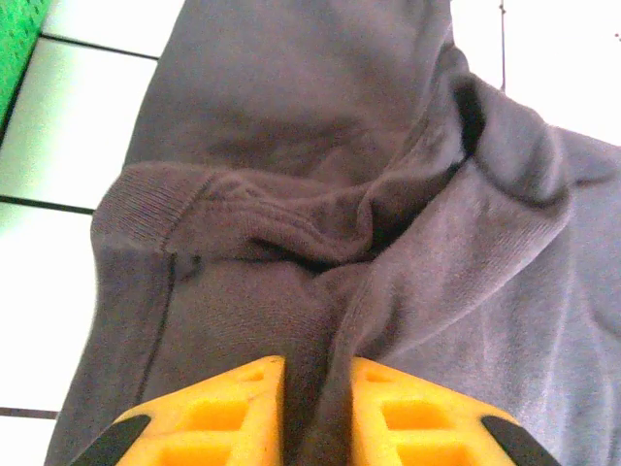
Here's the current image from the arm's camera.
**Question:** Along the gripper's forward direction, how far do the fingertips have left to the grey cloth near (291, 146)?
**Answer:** 142 mm.

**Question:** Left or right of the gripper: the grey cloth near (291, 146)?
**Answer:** Left.

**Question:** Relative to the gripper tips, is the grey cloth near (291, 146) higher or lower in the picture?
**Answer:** Higher.

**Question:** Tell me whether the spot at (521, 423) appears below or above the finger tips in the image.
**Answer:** Below.

